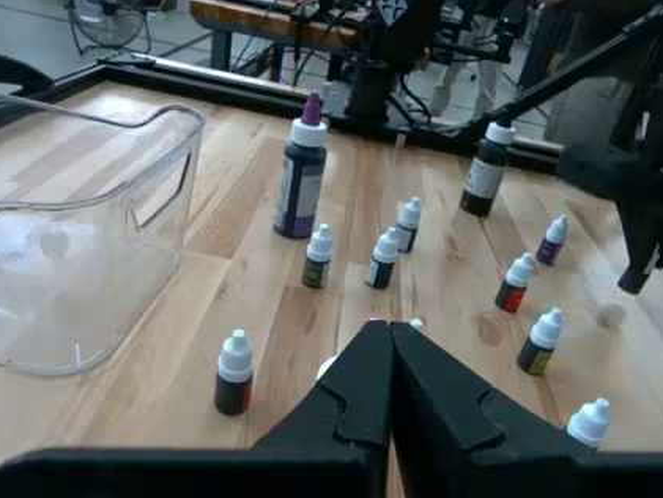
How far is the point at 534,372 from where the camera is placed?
33.3cm

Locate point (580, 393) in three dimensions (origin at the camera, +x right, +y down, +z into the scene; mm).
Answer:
(163, 95, 326)

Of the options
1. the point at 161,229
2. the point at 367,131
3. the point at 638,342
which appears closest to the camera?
the point at 161,229

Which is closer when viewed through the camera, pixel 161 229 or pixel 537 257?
pixel 161 229

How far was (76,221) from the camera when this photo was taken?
250 mm

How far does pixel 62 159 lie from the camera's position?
1.593ft

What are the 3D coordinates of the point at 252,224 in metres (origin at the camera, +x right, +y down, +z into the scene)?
(-0.067, -0.021, 0.443)

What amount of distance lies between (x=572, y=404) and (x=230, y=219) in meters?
0.299

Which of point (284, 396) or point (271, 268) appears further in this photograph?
point (271, 268)

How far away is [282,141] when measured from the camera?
0.642 metres

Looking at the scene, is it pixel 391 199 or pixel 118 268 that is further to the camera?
pixel 391 199

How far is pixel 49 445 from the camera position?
23.2 cm

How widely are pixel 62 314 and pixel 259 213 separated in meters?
0.195

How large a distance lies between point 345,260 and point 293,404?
162 millimetres

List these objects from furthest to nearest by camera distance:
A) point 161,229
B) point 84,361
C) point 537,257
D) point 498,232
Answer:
1. point 498,232
2. point 537,257
3. point 161,229
4. point 84,361

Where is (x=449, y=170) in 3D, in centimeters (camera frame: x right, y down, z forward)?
(15.3, -10.0, 65.6)

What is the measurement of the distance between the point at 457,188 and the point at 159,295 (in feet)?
1.288

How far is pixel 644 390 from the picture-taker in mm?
339

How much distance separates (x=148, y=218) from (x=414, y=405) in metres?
0.250

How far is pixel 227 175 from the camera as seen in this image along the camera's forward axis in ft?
1.711

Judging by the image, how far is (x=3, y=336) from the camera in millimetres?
284

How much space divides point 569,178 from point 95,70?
2.023ft

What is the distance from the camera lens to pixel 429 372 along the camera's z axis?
0.256 ft
